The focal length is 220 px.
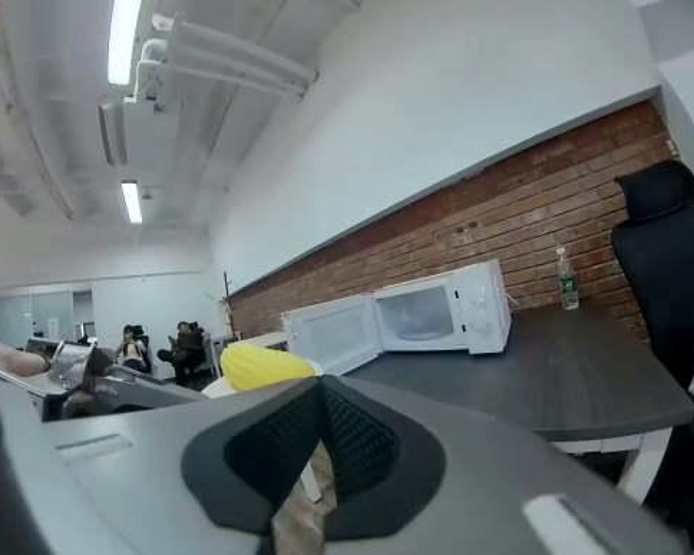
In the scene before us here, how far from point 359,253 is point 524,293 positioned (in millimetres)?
1008

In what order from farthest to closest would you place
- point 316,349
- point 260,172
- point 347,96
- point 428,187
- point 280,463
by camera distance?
1. point 260,172
2. point 347,96
3. point 428,187
4. point 316,349
5. point 280,463

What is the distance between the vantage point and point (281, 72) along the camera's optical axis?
1366 mm

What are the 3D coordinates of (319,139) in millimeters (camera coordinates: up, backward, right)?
(1061, -1486, -200)

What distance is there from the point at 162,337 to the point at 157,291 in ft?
3.009

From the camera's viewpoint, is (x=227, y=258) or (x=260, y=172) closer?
(x=260, y=172)

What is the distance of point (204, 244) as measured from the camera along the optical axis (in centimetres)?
406.8

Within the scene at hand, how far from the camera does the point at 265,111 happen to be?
192.9 cm

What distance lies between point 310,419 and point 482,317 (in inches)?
23.09

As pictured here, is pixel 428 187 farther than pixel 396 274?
No

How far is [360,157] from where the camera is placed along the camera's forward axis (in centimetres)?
124.3

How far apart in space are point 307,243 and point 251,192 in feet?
4.407

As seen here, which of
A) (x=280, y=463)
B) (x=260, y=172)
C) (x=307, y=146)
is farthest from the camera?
(x=260, y=172)

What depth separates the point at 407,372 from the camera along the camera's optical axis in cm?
59.8

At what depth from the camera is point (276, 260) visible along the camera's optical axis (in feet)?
6.924

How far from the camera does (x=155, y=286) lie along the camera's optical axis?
3360 millimetres

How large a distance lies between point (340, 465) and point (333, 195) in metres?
1.517

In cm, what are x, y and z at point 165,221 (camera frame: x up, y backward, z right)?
(113.9, -347.8, -367.7)

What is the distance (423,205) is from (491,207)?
35.3cm

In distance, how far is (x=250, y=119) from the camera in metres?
1.985

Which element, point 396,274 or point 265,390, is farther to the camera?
point 396,274

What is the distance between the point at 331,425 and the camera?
0.308 ft

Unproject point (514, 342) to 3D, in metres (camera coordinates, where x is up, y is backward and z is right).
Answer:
(-0.192, -0.558, 0.500)
